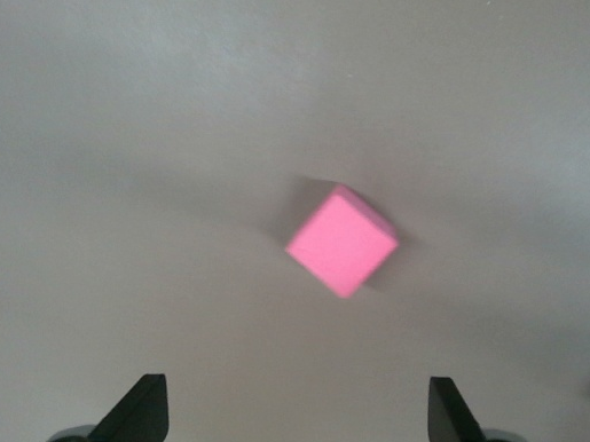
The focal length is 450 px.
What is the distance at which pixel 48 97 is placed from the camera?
408 mm

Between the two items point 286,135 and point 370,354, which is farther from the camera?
point 370,354

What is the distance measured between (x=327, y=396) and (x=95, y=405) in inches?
9.68

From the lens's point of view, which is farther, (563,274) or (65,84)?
(65,84)

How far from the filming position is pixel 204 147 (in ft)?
1.30

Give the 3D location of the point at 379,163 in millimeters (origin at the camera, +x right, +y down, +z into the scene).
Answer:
(72, -49, 375)

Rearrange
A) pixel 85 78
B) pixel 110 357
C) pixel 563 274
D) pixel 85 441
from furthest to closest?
1. pixel 110 357
2. pixel 85 78
3. pixel 563 274
4. pixel 85 441

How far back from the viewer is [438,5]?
0.34 m

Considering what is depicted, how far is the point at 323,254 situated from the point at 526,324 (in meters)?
0.20

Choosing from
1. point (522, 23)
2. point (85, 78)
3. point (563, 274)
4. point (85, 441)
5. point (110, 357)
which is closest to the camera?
point (85, 441)

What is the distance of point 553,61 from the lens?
338 millimetres

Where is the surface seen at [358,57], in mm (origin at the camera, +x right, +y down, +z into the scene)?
(51, -132, 361)

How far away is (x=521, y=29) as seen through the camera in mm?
337

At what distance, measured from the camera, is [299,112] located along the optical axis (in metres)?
0.38

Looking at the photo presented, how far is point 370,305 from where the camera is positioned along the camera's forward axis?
40.3 cm

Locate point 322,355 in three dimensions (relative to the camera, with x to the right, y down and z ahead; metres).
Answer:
(0.027, 0.129, 0.421)

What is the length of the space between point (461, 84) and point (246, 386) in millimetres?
342

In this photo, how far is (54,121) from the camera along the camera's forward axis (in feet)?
1.35

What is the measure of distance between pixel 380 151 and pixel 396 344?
0.586 ft

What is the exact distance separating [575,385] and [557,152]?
0.22 m

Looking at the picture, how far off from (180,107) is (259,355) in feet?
0.79

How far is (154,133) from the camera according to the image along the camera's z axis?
401 mm

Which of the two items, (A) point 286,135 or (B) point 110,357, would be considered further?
(B) point 110,357
